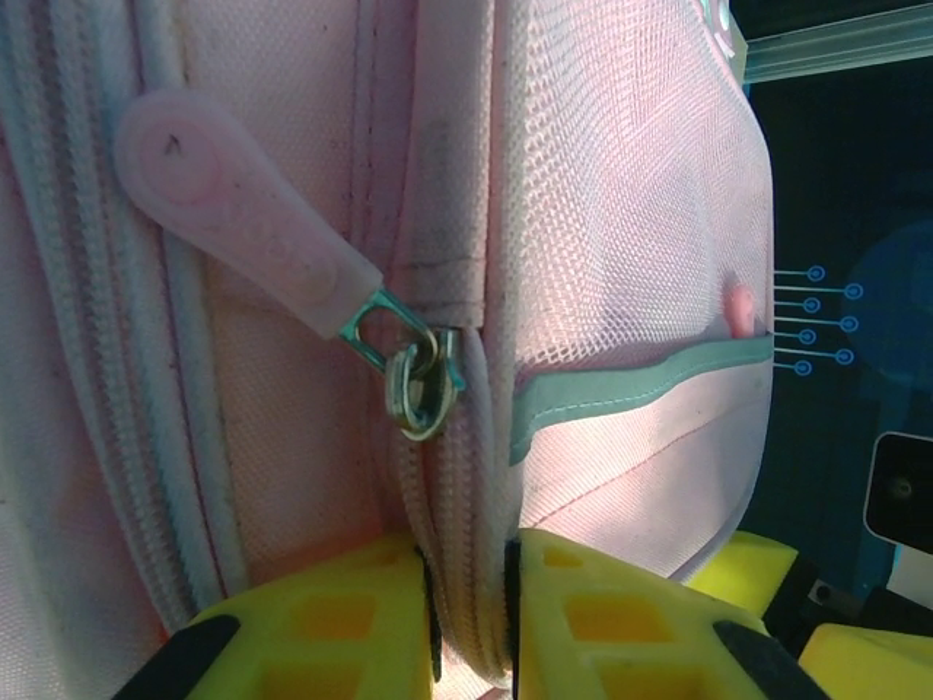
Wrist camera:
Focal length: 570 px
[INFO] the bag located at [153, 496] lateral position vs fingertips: 0.039 metres left
